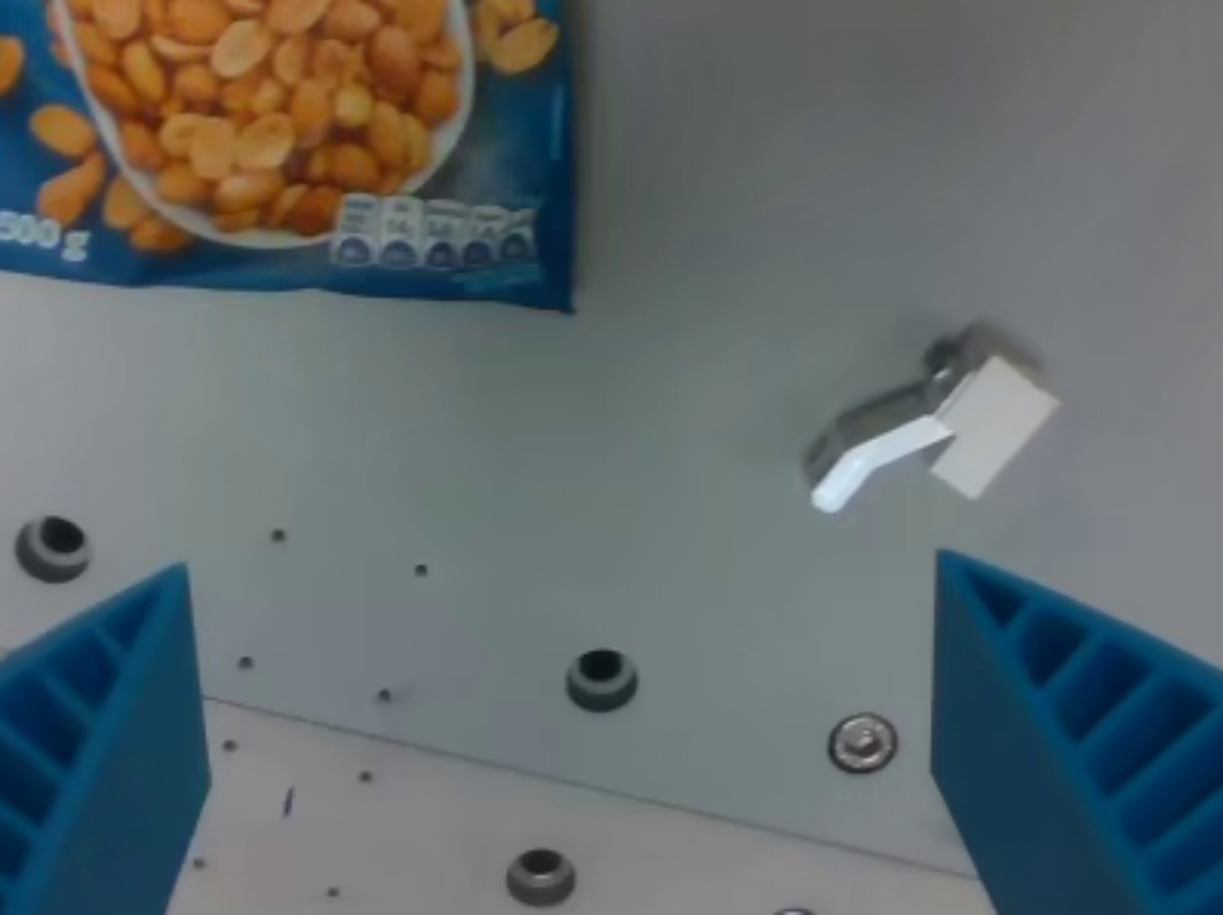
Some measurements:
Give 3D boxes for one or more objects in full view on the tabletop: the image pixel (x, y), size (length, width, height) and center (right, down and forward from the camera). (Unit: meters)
1. small metal latch: [975, 403], [0.056, 0.029, 0.024], [0.074, -0.006, 0.443] m

